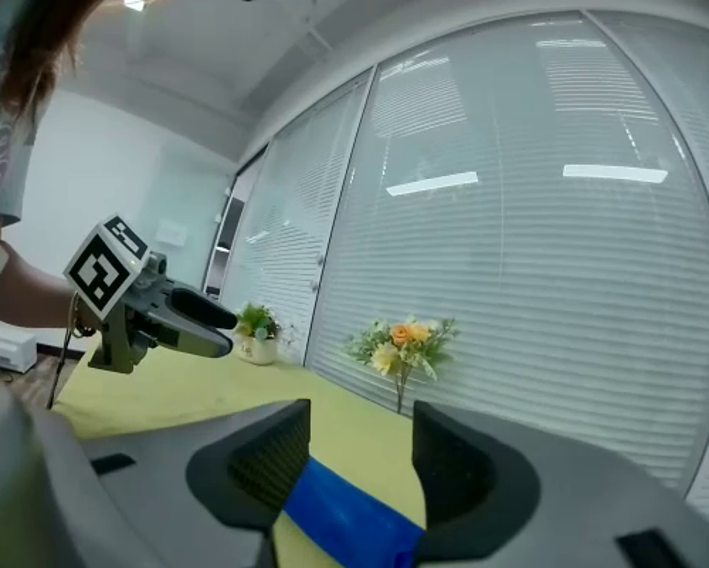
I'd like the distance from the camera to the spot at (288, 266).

89.5cm

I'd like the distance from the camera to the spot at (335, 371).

61.3cm

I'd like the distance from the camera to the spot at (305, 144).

113.7cm

